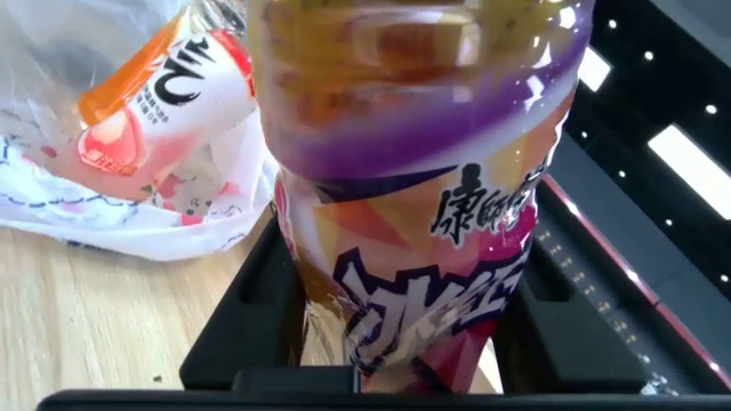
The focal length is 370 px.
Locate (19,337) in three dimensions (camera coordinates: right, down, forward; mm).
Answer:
(-191, 74, 209)

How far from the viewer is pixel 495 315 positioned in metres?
0.09

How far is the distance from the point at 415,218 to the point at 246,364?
0.04 meters

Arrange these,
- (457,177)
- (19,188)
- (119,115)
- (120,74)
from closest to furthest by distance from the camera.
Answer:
(457,177) < (19,188) < (119,115) < (120,74)

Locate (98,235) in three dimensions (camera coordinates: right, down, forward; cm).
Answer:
(-18.3, 2.2, 25.8)

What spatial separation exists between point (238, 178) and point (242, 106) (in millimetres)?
123

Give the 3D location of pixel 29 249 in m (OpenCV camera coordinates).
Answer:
(-0.218, 0.029, 0.244)

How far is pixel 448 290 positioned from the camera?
0.08 meters

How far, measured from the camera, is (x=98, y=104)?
34.6cm

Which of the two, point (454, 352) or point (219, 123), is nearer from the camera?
point (454, 352)

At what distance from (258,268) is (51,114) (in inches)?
14.41

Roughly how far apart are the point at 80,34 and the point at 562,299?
0.49 meters

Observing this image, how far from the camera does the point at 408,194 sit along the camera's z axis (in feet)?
0.21

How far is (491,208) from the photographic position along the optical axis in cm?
7.0

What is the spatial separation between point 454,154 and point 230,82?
25.1cm

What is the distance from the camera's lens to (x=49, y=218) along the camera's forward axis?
0.792 ft

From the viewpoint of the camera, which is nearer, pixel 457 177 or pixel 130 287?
pixel 457 177

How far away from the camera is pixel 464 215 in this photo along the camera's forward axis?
69mm

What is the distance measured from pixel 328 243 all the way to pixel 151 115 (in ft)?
0.85

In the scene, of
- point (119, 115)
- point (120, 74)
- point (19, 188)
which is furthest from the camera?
point (120, 74)

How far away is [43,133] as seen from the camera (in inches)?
12.46

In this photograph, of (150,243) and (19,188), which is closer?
(19,188)

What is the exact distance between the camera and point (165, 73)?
0.884 ft
